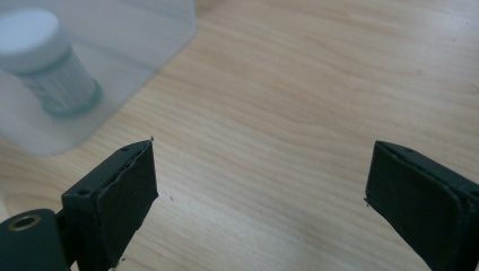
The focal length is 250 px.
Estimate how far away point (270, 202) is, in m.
0.137
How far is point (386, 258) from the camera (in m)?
0.122
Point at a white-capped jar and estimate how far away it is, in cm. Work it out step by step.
Pixel: (38, 59)
Edge pixels: (18, 77), (70, 45)
Apparent size = sqrt((70 - 18)^2 + (77 - 45)^2) = 61 px
Actual size: about 3.3 cm
Distance from the camera = focal length * actual size / apparent size = 250 * 3.3 / 61 = 13.5 cm
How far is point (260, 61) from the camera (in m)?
0.204
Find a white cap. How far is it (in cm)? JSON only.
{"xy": [35, 44], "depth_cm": 12.8}
